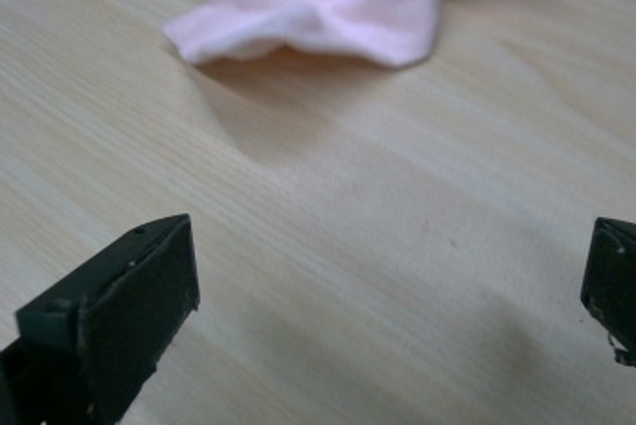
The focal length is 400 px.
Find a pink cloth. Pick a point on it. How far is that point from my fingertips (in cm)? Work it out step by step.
Where the fingertips would meet: pixel (385, 234), depth ≈ 11.2 cm
Pink cloth: pixel (372, 21), depth ≈ 16.8 cm
Ahead = object depth - fingertip depth = 16.8 - 11.2 = 5.6 cm
Right of the fingertips ≈ -0.1 cm
Down from the fingertips ≈ -8.6 cm
Total distance = √(ahead² + right² + down²) = √(5.6² + (-0.1)² + (-8.6)²) = 10.3 cm
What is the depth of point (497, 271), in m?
0.125
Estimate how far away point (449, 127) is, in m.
0.148
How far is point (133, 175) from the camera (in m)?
0.140
